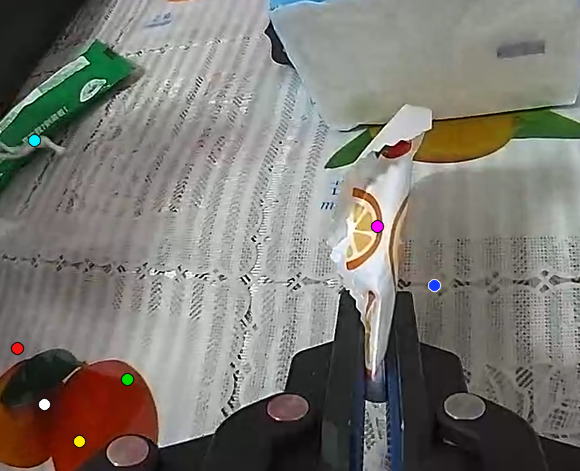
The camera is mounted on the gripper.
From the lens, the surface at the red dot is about 17.1 centimetres away.
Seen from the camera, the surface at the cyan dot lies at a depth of 22.5 centimetres.
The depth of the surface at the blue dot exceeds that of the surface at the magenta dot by 3.2 centimetres.
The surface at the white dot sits 15.5 centimetres from the camera.
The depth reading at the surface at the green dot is 15.0 centimetres.
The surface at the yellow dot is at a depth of 14.4 centimetres.
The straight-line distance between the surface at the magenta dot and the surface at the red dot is 14.7 centimetres.
